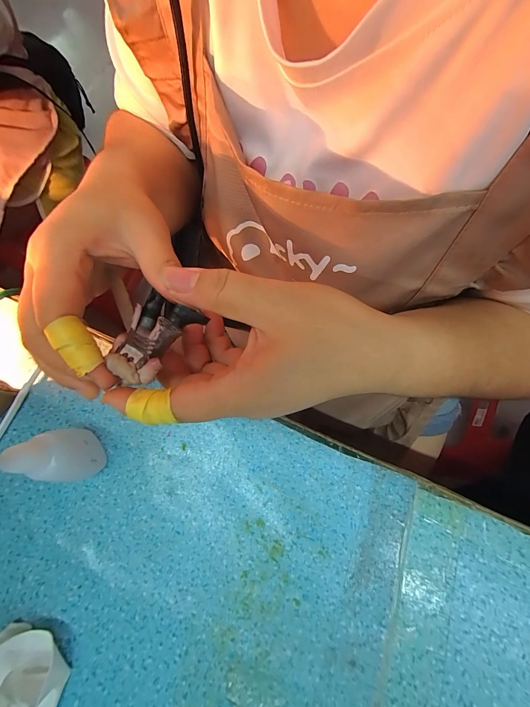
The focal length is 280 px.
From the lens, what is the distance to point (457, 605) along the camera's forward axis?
17.5 centimetres

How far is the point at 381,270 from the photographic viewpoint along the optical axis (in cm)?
17.7

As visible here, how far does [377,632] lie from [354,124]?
0.978ft

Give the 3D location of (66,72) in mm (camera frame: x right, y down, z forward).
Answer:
(-413, -585, 584)

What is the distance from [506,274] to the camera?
0.547 feet

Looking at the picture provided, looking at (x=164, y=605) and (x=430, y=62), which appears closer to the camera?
(x=430, y=62)

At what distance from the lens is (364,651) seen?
16.7cm

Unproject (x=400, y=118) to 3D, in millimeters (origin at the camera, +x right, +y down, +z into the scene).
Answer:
(69, -120, 143)

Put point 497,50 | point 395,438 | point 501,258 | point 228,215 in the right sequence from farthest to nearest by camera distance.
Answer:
point 395,438 > point 228,215 > point 501,258 > point 497,50

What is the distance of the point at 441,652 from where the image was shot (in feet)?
0.551

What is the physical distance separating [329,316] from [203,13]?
0.648 feet

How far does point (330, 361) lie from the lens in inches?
4.84

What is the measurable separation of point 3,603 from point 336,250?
0.303m

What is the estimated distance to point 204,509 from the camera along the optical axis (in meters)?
0.193

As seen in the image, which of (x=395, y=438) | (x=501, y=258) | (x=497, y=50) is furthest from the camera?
(x=395, y=438)

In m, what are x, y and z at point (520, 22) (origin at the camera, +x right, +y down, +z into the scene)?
(0.094, -0.121, 0.103)

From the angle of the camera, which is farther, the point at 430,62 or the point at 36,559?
the point at 36,559

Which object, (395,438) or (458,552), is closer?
(458,552)

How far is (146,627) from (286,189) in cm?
27.0

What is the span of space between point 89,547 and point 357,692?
0.183m

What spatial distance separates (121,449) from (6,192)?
573mm

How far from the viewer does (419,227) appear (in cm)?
15.2

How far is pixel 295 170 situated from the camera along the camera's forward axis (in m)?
0.191
